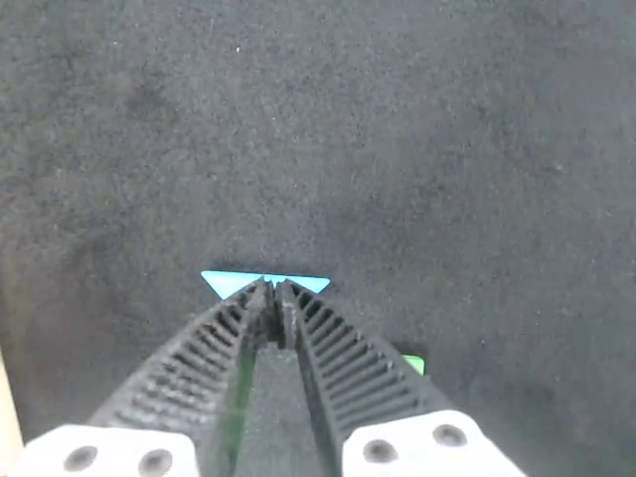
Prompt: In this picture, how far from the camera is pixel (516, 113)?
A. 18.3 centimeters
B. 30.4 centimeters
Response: A.

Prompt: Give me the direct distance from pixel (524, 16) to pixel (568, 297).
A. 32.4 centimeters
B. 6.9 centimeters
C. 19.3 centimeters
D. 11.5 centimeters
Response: D.

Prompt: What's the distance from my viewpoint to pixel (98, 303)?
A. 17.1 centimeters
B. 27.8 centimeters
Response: A.

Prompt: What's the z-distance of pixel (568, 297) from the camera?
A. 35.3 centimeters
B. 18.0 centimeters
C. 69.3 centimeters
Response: B.

